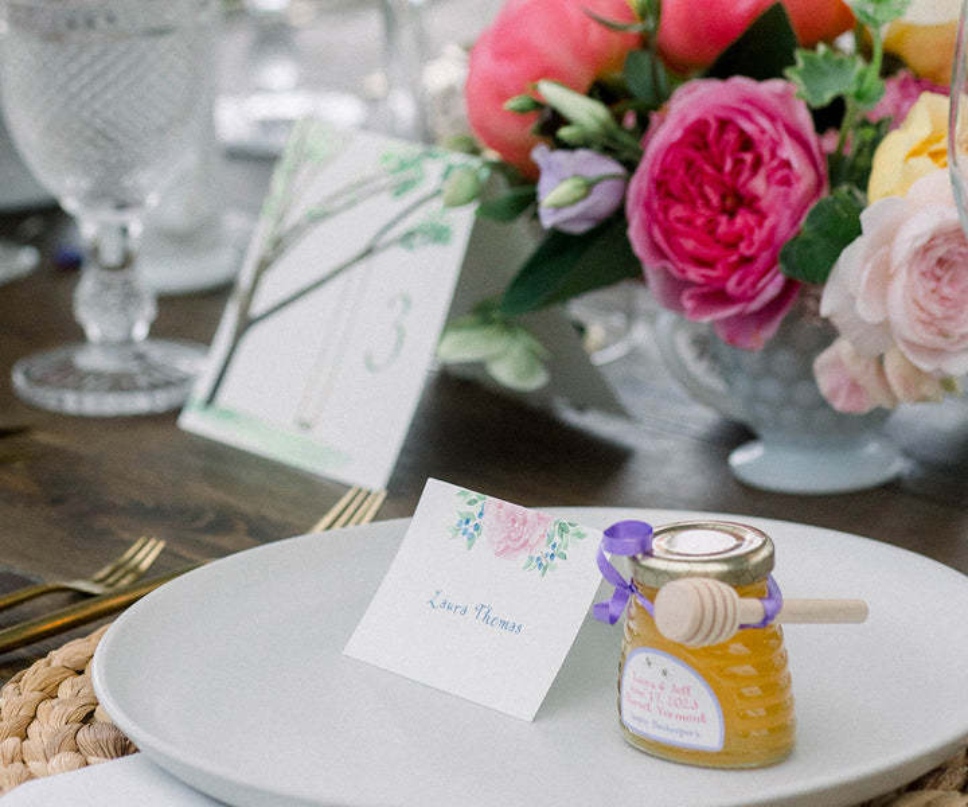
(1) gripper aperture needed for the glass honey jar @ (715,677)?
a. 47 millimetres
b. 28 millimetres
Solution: a
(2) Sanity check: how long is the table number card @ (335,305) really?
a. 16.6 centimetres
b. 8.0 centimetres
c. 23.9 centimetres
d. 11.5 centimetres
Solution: a
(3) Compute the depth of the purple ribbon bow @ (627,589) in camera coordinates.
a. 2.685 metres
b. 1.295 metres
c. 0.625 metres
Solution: c
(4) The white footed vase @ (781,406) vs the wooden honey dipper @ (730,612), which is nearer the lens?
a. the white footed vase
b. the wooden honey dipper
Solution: b
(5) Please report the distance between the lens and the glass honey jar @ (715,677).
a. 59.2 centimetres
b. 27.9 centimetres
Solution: a
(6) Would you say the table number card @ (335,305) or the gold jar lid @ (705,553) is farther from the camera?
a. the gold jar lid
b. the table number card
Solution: b
